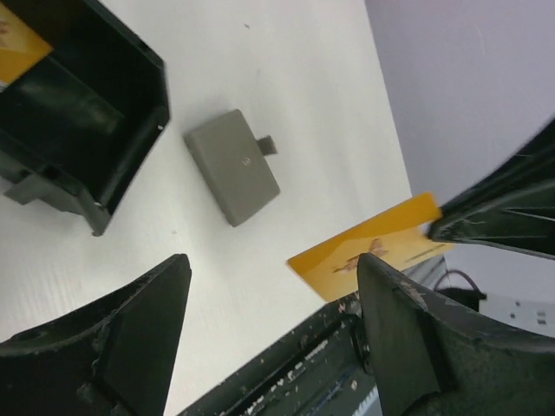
depth to the surface at (379, 118): 27.3 inches
true distance the surface at (460, 249) to the surface at (297, 326): 20.2 inches
the surface at (215, 377) range from camera: 14.1 inches
